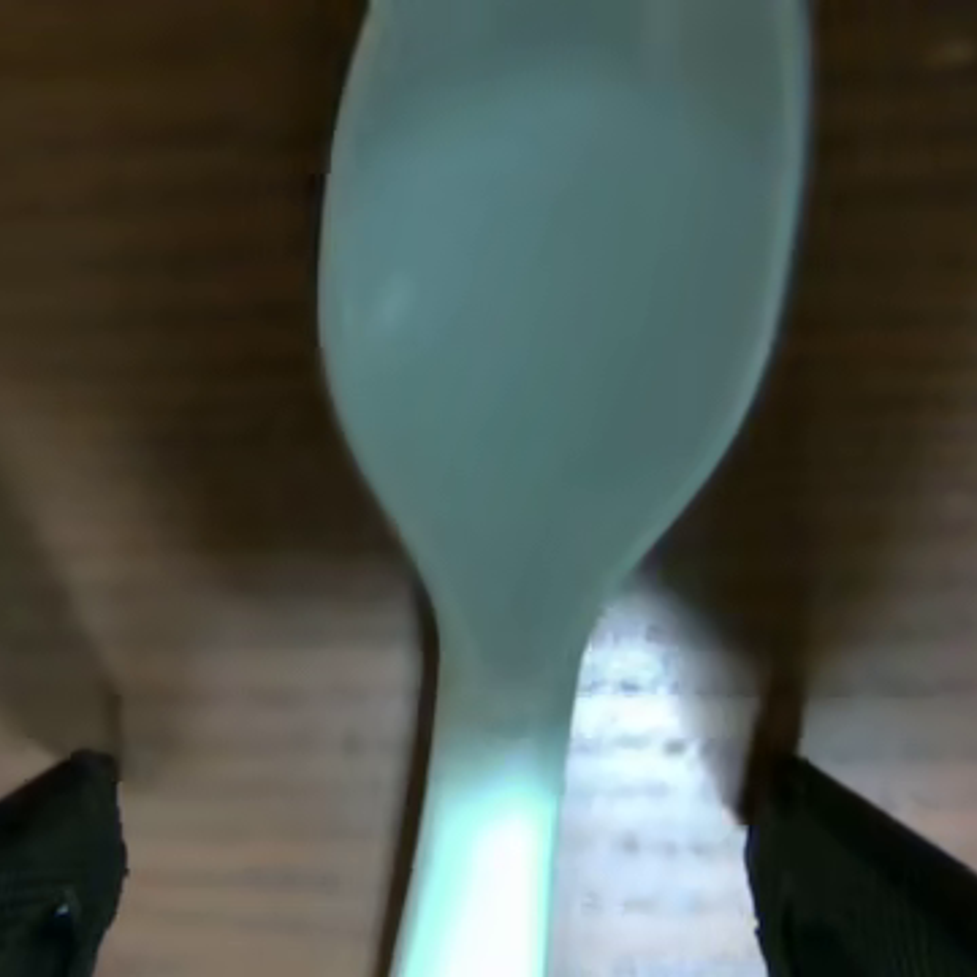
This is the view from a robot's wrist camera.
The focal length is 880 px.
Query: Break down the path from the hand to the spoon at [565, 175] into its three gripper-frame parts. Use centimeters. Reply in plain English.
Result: Relative to the jaws and in their own frame, the spoon at [565, 175] is 1.1 cm to the right, 6.5 cm up and 0.4 cm back.
